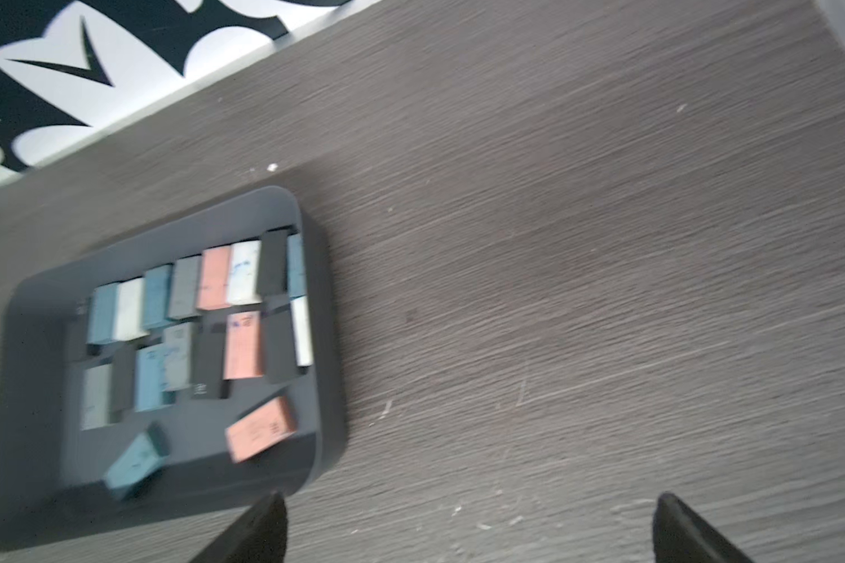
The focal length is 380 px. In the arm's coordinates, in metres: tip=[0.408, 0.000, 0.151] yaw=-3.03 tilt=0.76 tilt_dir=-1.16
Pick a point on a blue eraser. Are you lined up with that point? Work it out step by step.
Blue eraser: at (158, 276)
Spot straight below the gripper: (543, 447)
Offset right in the picture ~ -0.305 m
Offset up in the picture ~ 0.113 m
Picture right, in the arm's axes = (cos(yaw), sin(yaw)) = (cos(-3.03), sin(-3.03)) = (-0.994, -0.111)
Picture up, in the arm's axes = (-sin(yaw), cos(yaw)) = (0.111, -0.994)
Move = offset right * picture right + offset up * picture up = -0.305 * (-0.994, -0.111) + 0.113 * (0.111, -0.994) = (0.316, -0.078) m
Target = tip + move = (0.408, 0.000) + (0.316, -0.078) = (0.724, -0.078) m
Length of the move = sqrt(0.316**2 + (-0.078)**2) = 0.325 m
Lined up (within 0.02 m)? 0.325 >= 0.02, so no
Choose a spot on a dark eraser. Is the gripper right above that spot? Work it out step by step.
Dark eraser: at (275, 239)
Spot straight below the gripper: (543, 447)
Offset right in the picture ~ -0.194 m
Offset up in the picture ~ 0.133 m
Picture right, in the arm's axes = (cos(yaw), sin(yaw)) = (cos(-3.03), sin(-3.03)) = (-0.994, -0.111)
Picture up, in the arm's axes = (-sin(yaw), cos(yaw)) = (0.111, -0.994)
Move = offset right * picture right + offset up * picture up = -0.194 * (-0.994, -0.111) + 0.133 * (0.111, -0.994) = (0.208, -0.111) m
Target = tip + move = (0.408, 0.000) + (0.208, -0.111) = (0.616, -0.111) m
Length of the move = sqrt(0.208**2 + (-0.111)**2) = 0.236 m
Lined up (within 0.02 m)? 0.236 >= 0.02, so no
